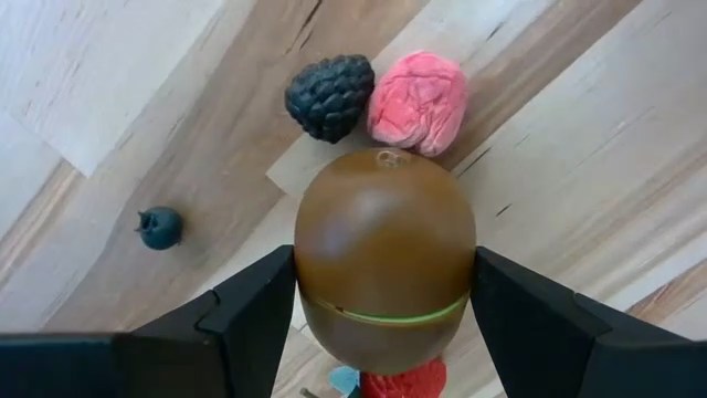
If the camera wanted to lean toward the small dark berry located at column 160, row 227, which way would it lean, right or left?
left
Which is nearer to bumping into the bottom border of the picture: the black berry located at column 328, row 95 or the small dark berry located at column 160, row 227?
the small dark berry
Which way, left or right in the image, would the black berry located at column 328, row 95 be shoved if the small dark berry located at column 160, row 227 were pushed straight into it?
right
Taking image rows numbered from the top, is the row of the pink berry located at column 419, row 100 minus the row of the small dark berry located at column 160, row 227 negative or positive?
negative
